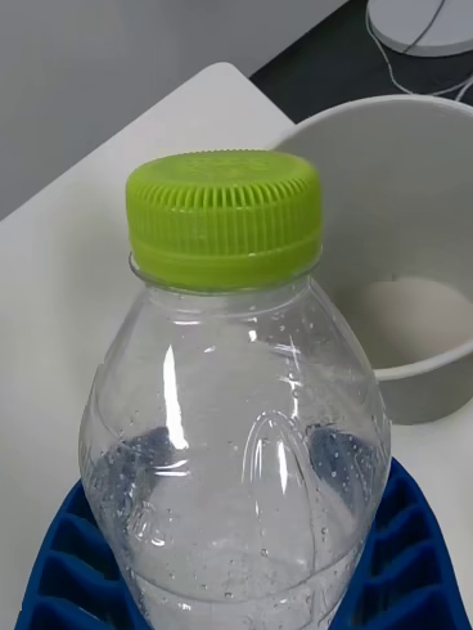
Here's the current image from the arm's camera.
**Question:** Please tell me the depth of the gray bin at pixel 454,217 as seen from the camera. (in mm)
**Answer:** 407 millimeters

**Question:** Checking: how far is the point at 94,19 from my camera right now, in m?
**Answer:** 1.483 meters

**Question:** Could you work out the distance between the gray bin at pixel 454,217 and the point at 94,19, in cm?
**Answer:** 148.4 centimeters

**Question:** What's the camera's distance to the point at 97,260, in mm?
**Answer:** 726 millimeters

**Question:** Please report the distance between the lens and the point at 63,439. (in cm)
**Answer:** 62.0 centimeters

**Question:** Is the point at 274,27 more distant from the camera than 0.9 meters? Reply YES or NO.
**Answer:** YES

